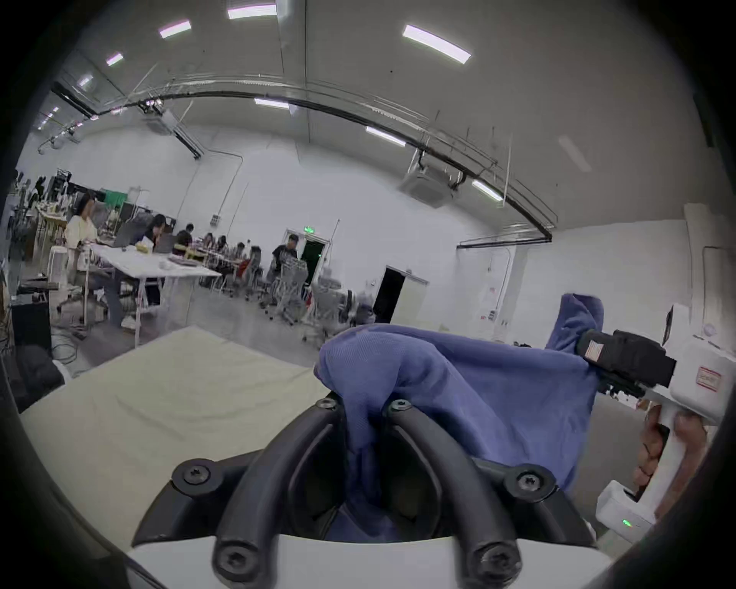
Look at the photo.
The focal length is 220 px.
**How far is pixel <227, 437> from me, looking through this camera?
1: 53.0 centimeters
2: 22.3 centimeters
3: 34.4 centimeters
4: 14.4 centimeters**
1: 53.0 centimeters

